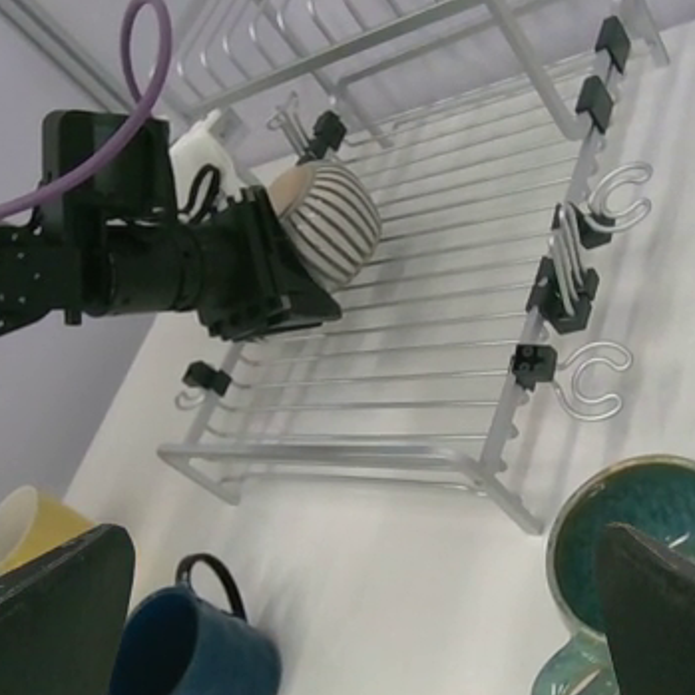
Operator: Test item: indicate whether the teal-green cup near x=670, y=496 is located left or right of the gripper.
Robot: Hmm, right.
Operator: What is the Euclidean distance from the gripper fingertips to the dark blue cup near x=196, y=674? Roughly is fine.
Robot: About 0.37 metres from the dark blue cup near x=196, y=674.
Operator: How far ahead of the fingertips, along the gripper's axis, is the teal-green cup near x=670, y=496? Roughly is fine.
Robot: 0.13 metres.
